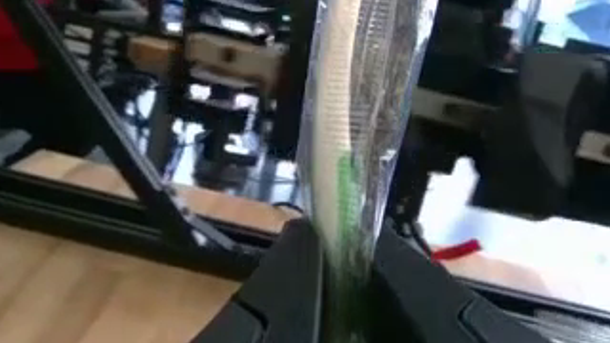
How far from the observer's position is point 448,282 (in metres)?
0.08

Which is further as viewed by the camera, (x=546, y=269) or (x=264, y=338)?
(x=546, y=269)

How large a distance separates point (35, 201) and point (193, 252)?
154 mm

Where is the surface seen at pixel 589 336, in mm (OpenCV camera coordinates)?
(240, 139, 534)

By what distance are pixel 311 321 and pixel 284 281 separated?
0.01 metres

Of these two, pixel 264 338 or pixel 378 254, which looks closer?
pixel 264 338

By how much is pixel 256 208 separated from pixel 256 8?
0.41 metres

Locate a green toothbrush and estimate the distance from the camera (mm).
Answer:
(370, 37), 95 mm

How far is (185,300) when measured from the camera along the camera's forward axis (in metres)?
0.48

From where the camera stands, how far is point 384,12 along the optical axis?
0.09 metres

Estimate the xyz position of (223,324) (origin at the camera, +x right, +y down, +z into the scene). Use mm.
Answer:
(-9, 17, 69)

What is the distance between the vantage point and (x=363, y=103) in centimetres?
9.5

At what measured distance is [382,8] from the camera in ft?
0.31

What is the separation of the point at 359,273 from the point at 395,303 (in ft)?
0.05

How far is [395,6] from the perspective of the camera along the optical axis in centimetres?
9.5

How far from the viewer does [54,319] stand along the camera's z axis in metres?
0.42

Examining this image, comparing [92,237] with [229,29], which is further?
[92,237]

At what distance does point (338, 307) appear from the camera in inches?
3.61
